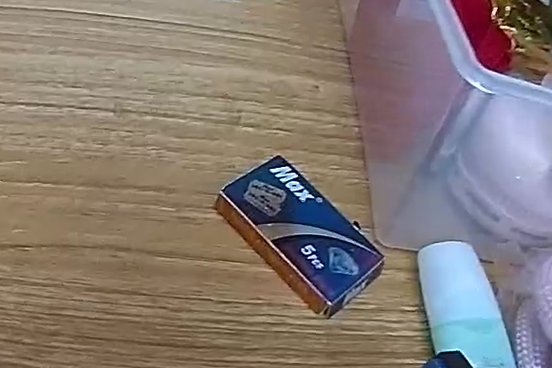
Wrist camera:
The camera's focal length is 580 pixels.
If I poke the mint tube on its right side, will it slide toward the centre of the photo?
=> Yes.
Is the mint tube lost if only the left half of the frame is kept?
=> Yes.
